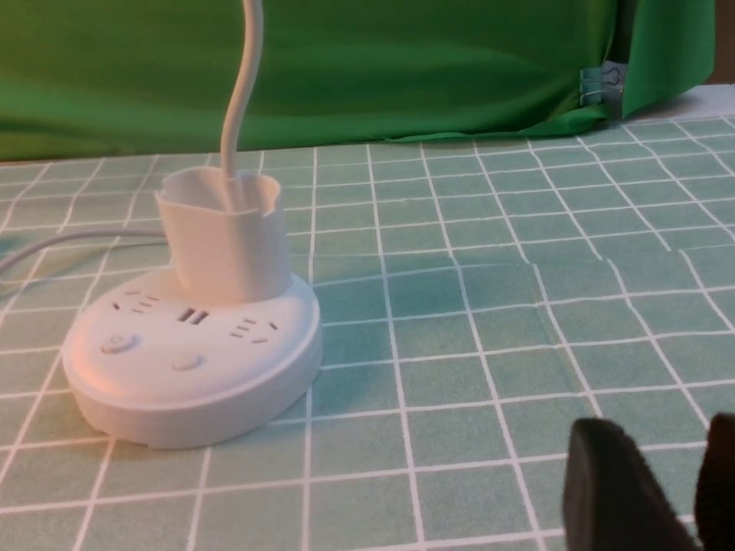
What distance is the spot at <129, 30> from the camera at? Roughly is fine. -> 60 cm
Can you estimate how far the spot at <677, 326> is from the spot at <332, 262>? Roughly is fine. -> 22 cm
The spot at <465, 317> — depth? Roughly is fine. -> 42 cm
